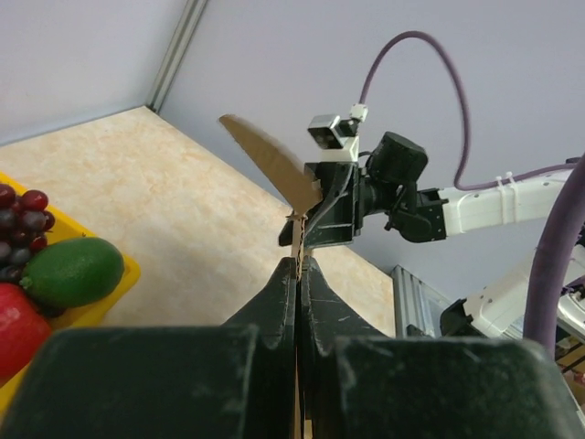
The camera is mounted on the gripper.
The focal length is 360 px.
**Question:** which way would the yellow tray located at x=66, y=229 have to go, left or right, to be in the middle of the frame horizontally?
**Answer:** right

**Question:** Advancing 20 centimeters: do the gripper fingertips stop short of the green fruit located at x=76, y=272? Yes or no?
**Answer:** No

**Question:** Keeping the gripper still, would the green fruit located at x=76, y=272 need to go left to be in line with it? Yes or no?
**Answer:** No

